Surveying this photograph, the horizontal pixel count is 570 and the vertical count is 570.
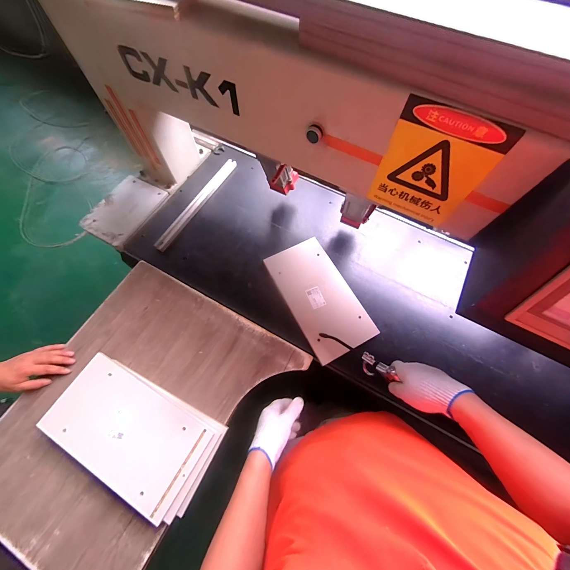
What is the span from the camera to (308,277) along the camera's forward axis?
2.459ft

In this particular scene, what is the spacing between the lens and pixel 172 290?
2.468 ft

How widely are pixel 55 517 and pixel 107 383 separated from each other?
0.992 feet

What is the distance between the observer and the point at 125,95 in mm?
647

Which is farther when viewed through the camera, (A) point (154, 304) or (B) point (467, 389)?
(A) point (154, 304)

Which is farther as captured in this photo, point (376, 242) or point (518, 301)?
point (376, 242)

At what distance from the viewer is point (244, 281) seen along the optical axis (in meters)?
0.759

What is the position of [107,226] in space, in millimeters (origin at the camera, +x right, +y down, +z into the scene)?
(-576, -192, 824)

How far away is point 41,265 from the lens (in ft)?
5.180

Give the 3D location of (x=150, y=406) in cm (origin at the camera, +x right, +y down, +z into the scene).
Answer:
(-31.1, 28.2, 58.6)

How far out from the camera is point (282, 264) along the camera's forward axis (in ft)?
2.512

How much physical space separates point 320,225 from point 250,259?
10.85 inches

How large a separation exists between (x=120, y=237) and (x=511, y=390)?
1.216 metres

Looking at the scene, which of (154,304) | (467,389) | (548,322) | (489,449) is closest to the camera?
(548,322)

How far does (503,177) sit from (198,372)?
29.01 inches

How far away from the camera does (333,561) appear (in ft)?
0.776

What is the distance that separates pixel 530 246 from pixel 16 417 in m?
1.119

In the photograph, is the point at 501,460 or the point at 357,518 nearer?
the point at 357,518

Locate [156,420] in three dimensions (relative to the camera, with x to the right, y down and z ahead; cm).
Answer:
(-29.2, 30.7, 57.5)

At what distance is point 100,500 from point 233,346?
1.397 feet

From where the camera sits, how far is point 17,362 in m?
0.630

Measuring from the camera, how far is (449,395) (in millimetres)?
432

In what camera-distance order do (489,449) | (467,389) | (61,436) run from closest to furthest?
(489,449) < (467,389) < (61,436)
